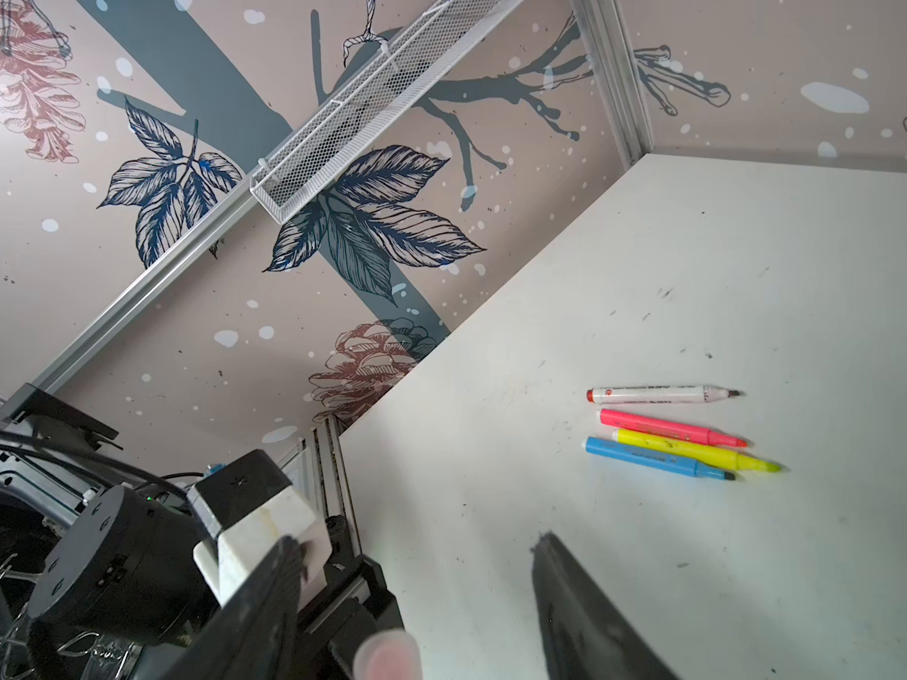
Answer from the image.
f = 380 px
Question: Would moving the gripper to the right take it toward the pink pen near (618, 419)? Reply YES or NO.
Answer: YES

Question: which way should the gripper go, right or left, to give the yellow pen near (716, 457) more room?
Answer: left

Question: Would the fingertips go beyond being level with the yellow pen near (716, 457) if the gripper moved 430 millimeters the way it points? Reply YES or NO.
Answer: YES

